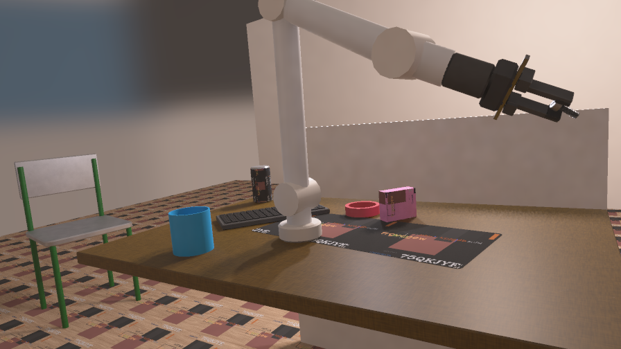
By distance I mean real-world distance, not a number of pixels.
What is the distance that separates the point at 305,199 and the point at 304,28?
1.168 feet

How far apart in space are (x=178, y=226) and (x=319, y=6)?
0.524 meters

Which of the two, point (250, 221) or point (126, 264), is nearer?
point (126, 264)

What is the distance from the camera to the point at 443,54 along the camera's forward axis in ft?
2.012

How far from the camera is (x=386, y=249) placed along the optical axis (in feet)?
2.675

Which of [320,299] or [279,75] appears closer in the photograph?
[320,299]

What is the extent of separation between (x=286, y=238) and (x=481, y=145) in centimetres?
73.0

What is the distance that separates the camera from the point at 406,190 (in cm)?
103.1

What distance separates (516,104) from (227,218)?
2.531 feet

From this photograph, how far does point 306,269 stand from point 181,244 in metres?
0.294

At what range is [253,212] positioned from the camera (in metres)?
1.178

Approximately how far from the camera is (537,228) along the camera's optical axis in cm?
88.1

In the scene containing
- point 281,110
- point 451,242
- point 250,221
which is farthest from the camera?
point 250,221

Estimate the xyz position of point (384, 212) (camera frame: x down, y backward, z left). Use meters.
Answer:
(0.096, -1.024, -0.183)

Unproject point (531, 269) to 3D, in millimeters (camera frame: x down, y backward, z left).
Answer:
(154, -664, -356)

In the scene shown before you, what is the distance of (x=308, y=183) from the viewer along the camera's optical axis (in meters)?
0.927

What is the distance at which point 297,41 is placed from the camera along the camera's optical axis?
2.870ft

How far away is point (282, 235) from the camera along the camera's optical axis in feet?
3.019

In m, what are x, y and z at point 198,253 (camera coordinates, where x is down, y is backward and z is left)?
(0.167, -0.875, 0.237)

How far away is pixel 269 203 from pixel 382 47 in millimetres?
839

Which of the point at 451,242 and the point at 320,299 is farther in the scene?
the point at 451,242

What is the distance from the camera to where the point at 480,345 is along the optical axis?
1.619 feet

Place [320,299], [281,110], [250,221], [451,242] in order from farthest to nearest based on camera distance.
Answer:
[250,221], [281,110], [451,242], [320,299]
